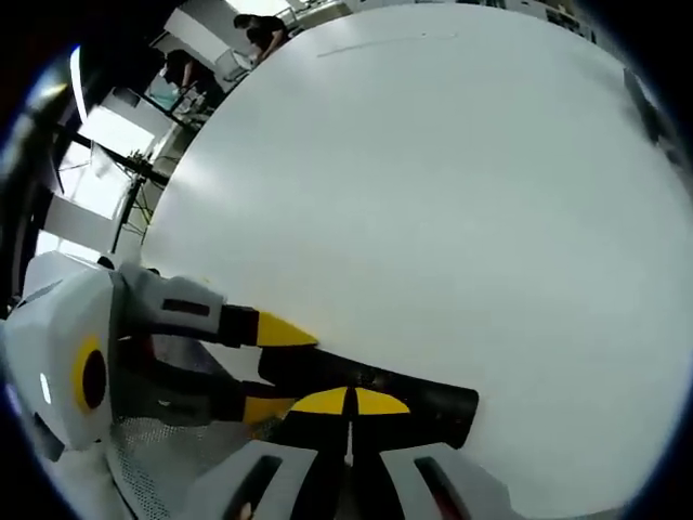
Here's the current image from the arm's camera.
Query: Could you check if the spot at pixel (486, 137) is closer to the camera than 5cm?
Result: no
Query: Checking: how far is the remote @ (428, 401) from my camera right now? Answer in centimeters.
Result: 11
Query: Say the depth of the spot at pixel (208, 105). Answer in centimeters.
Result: 131
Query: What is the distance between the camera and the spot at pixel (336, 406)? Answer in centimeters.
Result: 8
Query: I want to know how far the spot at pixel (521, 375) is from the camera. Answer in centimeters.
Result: 10
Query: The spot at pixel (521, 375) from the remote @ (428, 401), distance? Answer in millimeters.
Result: 59
